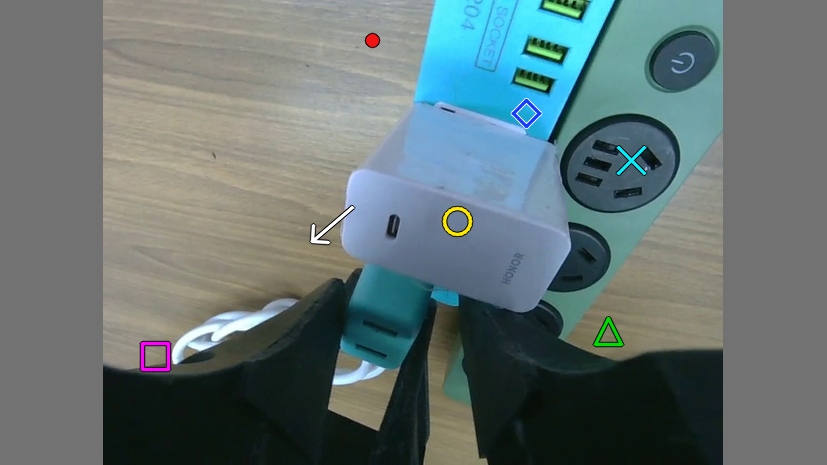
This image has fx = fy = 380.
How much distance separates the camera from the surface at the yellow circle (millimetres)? About 95 millimetres
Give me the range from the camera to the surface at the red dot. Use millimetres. About 155 millimetres
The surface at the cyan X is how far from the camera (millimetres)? About 127 millimetres
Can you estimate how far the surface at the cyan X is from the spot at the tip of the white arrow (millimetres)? About 176 millimetres
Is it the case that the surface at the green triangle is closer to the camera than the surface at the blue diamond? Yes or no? No
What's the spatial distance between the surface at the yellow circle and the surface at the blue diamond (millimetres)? About 58 millimetres
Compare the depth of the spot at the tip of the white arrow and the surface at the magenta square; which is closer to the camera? The spot at the tip of the white arrow
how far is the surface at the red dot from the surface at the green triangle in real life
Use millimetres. About 200 millimetres
